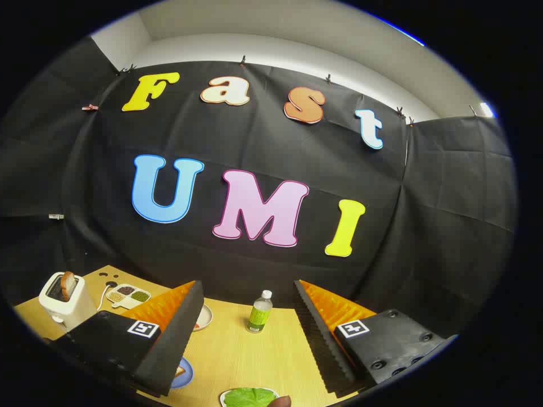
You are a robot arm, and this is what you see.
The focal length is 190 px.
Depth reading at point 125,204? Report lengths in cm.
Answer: 65.4 centimetres
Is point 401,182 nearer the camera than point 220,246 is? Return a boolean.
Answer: false
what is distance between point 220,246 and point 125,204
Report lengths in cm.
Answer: 50.3 centimetres
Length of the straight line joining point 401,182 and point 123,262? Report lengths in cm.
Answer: 156.9 centimetres
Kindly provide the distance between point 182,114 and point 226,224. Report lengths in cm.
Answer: 61.0 centimetres
